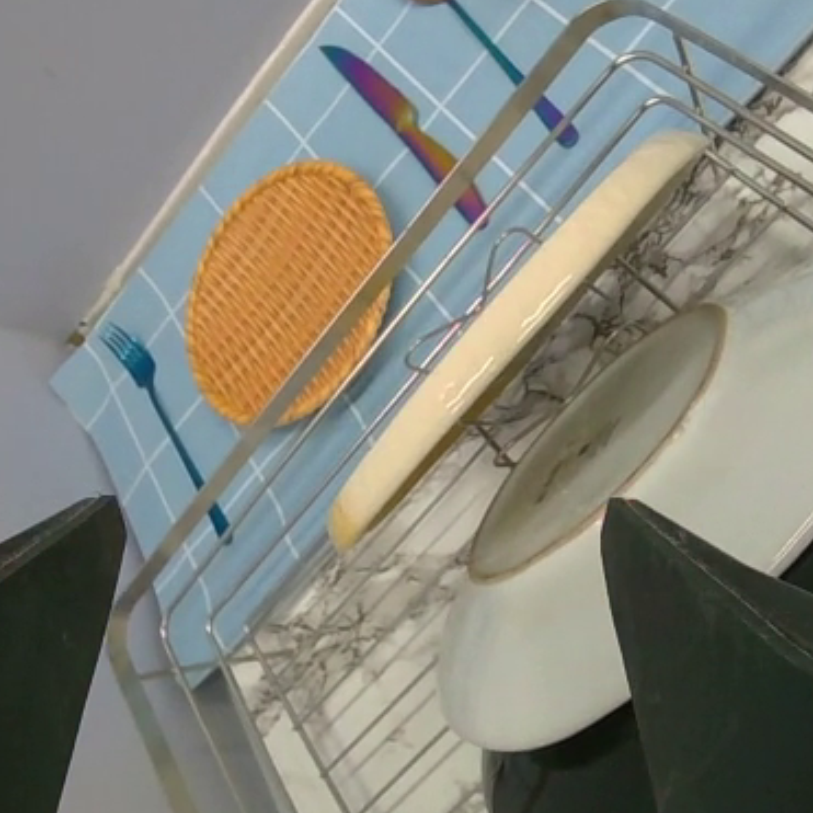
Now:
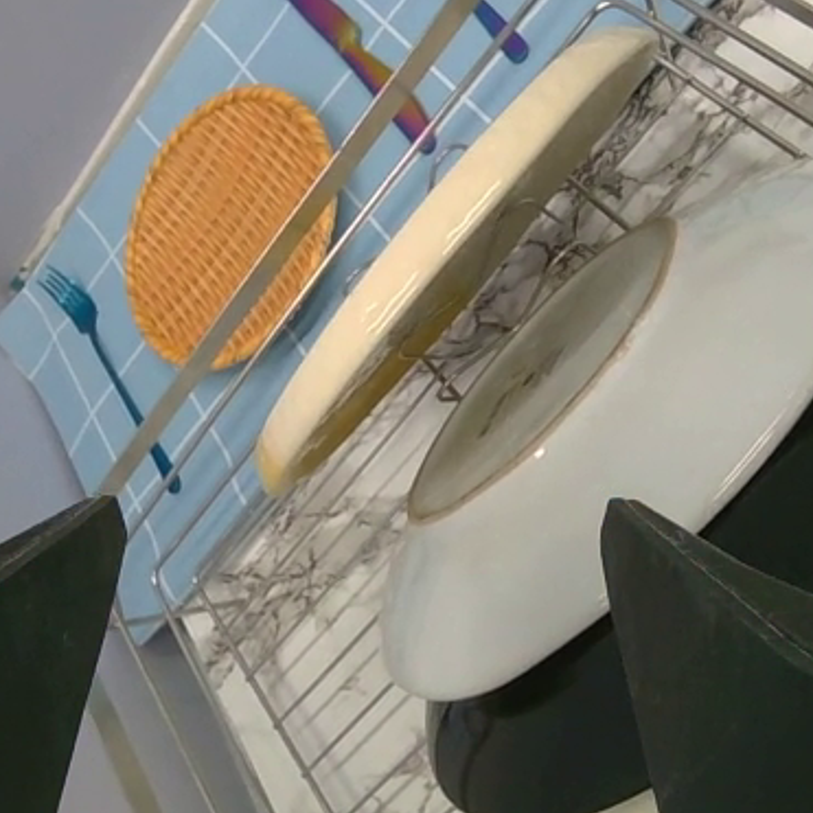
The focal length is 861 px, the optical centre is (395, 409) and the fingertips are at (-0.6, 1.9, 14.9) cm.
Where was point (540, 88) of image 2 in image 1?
[606, 193]
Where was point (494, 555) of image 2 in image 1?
[557, 615]
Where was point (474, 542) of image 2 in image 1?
[537, 602]
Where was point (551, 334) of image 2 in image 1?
[604, 408]
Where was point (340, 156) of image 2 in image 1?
[405, 237]
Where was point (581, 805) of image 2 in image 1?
out of view
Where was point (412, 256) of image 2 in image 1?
[489, 341]
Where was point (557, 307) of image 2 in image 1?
[609, 383]
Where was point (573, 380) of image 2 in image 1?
[630, 454]
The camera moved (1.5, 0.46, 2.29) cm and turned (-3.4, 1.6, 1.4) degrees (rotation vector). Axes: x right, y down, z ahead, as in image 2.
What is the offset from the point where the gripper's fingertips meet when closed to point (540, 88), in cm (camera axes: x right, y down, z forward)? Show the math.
In image 1: (606, 193)
Lens distortion: small
Corrected for the turn = (606, 193) rotated by (3.4, -1.6, -1.4) degrees = (578, 134)
Shift in y = 134 − 88 = 46 px
Pixels from centre = 134 − 409 = -275 px
Depth = (focal length × move down − pixels from centre × move ahead) / shift = (861 × 0.46 − (-275) × 2.29) / 46 = (396.06 − (-629.75)) / 46 = 1025.81 / 46 = 22.3 cm
Right of the camera = (x − centre x) × depth / focal length = (540 − 395) × 22.3 / 861 = 3.8 cm
Down from the camera = (y − centre y) × depth / focal length = (88 − 409) × 22.3 / 861 = -8.3 cm
From the fingertips = (right, down, depth) − fingertips = (3.8, -8.3, 22.3) − (-0.6, 1.9, 14.9) = (4.4, -10.2, 7.4) cm
Would the fingertips close on that exact spot? no
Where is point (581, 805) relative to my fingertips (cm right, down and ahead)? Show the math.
In image 1: out of view, so can't triangulate
Depth ≈ 18.8 cm
Right of the camera = (x − centre x) × depth / focal length = (581 − 395) × 18.8 / 861 = 4.1 cm
Down from the camera = (y − centre y) × depth / focal length = (805 − 409) × 18.8 / 861 = 8.6 cm
From the fingertips = (right, down, depth) − fingertips = (4.1, 8.6, 18.8) − (-0.6, 1.9, 14.9) = (4.7, 6.7, 3.9) cm
Would the fingertips close on that exact spot? no
